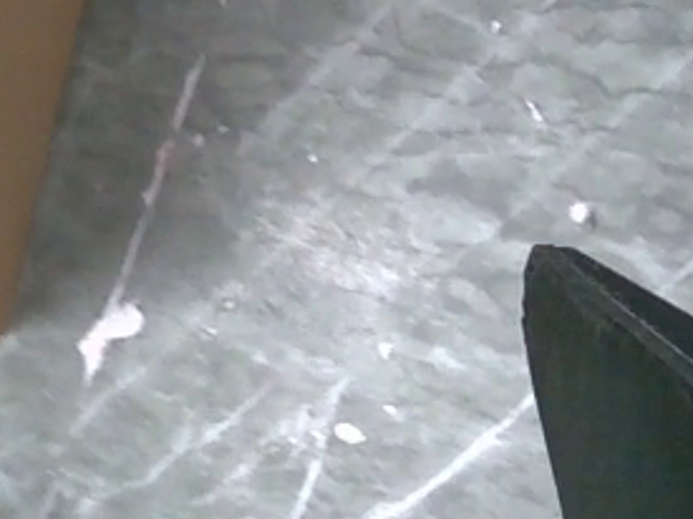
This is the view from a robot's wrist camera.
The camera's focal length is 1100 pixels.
Camera-to-point <134, 134> range, in cm?
33.1 cm
Does point <623, 323> lie farther from the camera than point <175, 439>?
No
farther from camera: point <192, 46> or point <674, 364>?
Point <192, 46>
I'm checking: point <165, 384> further than 60 cm from the camera?
No
If I'm looking through this camera, how far away is point <124, 49>, in cm?
32.5 cm
Straight-line distance, point <674, 364> to point <134, 134>, in cm?
25.2 cm
Judging from the image, how far is point <175, 439> from point <192, 46>, in cm?
12.5 cm
